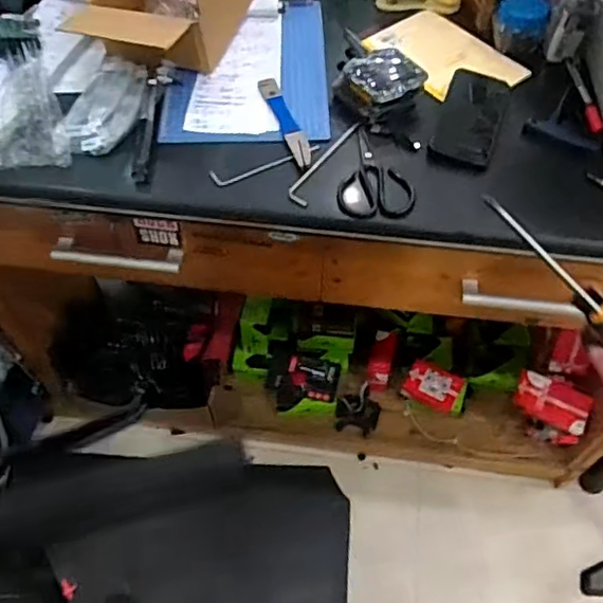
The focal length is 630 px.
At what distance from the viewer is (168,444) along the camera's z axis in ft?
5.017

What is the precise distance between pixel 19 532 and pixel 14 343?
1.303ft

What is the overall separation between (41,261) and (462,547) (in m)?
1.074

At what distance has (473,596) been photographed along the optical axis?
1.355m

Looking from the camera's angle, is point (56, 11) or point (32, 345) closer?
point (56, 11)

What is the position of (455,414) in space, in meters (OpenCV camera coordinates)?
(0.337, 0.247, 1.382)

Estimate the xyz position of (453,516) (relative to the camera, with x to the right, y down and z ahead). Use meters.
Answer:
(0.347, 0.491, 1.442)

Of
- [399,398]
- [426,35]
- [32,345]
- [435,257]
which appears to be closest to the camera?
[435,257]

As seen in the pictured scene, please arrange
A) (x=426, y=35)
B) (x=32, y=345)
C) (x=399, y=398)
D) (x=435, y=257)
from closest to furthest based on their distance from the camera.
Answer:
(x=435, y=257), (x=426, y=35), (x=32, y=345), (x=399, y=398)

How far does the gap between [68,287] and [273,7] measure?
26.20 inches

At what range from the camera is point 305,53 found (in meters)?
0.908

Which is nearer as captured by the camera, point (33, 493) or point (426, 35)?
point (426, 35)

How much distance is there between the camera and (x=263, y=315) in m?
1.359

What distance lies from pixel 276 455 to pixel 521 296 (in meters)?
0.820

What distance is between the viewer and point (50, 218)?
2.833 feet

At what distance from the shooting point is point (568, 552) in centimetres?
138.2

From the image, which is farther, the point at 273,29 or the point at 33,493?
the point at 33,493

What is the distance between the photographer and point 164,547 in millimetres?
1404

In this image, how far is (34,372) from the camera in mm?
1287

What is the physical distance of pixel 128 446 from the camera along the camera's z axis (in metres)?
1.495

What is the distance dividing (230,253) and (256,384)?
642 millimetres

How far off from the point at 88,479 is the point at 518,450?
3.141 feet

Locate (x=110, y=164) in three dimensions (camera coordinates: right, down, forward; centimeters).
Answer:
(-24.7, -17.7, 80.8)
